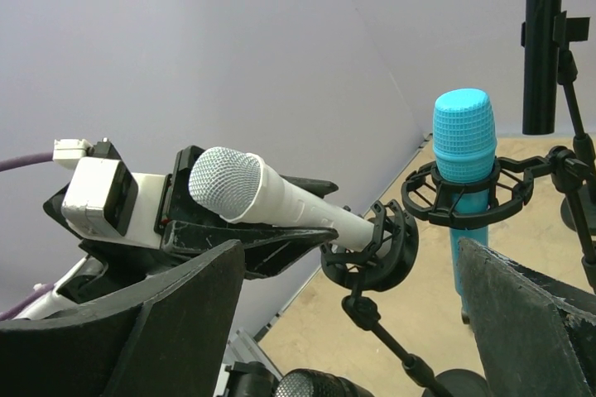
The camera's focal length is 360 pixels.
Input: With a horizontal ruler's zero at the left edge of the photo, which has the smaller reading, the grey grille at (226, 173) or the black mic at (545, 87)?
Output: The grey grille
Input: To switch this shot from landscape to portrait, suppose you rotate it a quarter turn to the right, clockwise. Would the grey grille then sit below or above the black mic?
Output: Above
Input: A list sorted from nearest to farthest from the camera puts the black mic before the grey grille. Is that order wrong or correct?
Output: Wrong
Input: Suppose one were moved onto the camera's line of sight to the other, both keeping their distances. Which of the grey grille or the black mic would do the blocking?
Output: The grey grille
